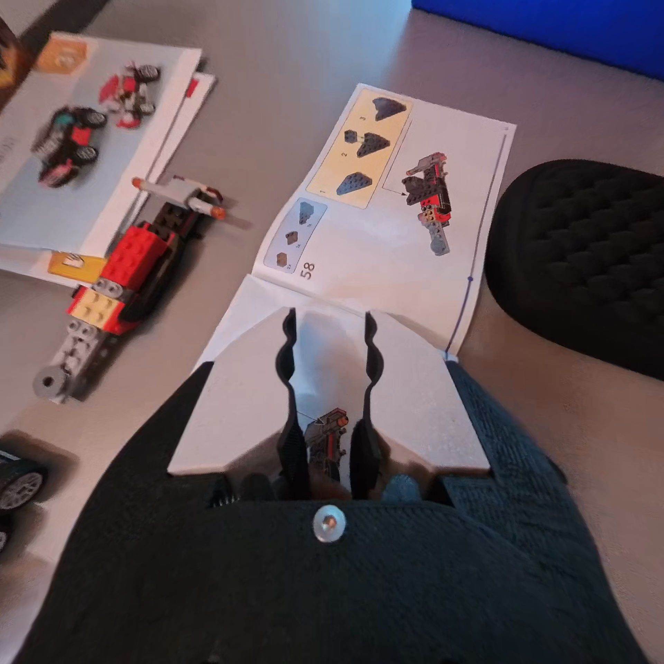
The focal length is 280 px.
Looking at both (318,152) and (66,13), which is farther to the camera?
(66,13)

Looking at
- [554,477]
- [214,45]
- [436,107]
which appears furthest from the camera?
[214,45]

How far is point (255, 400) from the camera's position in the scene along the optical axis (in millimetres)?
78

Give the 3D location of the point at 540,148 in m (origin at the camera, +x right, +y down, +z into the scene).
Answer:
(0.149, -0.131, 0.199)

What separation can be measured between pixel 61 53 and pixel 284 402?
1.144 ft

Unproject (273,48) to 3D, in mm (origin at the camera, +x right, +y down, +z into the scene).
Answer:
(-50, -239, 235)

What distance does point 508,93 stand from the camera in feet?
0.716

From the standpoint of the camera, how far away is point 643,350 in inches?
5.43

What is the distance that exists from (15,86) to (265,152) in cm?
20.4

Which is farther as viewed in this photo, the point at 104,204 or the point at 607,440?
the point at 104,204

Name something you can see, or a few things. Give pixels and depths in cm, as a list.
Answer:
- open instruction booklet [395,230]: 17.6 cm
- black wheel [18,481]: 11.9 cm

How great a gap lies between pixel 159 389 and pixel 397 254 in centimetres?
15.3

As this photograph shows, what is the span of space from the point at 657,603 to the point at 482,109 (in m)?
0.297

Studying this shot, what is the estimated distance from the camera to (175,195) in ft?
0.522

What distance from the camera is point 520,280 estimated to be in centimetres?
14.8

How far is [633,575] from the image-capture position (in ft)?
0.384

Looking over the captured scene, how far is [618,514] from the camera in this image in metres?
0.125

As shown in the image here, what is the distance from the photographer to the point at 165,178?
190 mm
